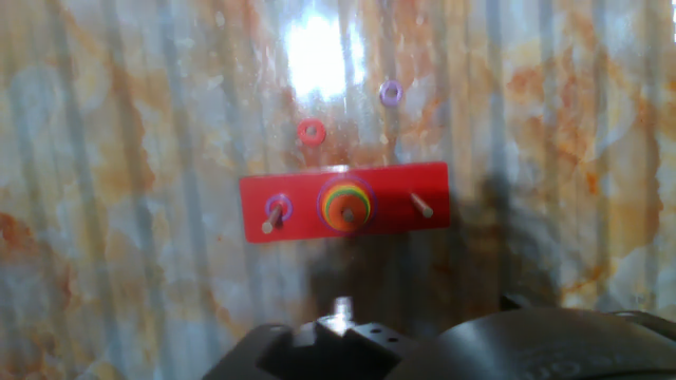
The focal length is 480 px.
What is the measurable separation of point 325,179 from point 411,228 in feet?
0.28

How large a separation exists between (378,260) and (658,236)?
253 mm

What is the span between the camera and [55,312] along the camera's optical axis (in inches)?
17.17

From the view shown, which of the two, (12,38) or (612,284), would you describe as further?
(612,284)

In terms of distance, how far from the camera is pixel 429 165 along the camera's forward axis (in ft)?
1.36

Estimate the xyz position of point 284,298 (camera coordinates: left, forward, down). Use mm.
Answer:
(55, 437, 97)

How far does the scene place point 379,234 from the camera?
1.407ft

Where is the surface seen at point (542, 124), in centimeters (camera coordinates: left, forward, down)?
(-17.1, 41.5, -5.9)

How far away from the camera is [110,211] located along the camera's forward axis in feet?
1.38

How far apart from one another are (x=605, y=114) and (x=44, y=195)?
0.49 metres

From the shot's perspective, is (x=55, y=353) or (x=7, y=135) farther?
(x=55, y=353)

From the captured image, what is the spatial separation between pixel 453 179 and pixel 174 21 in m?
0.27

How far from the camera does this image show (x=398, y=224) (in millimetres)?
419

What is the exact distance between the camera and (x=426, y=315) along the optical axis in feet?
1.45

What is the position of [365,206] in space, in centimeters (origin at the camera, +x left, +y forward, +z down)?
(-1.7, 37.5, 1.1)

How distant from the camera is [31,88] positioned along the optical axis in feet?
1.32

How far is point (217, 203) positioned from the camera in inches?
16.61

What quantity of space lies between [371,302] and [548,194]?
186 millimetres

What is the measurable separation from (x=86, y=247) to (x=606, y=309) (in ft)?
1.56

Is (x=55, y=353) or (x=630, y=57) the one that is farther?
(x=55, y=353)

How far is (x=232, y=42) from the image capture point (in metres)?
0.40
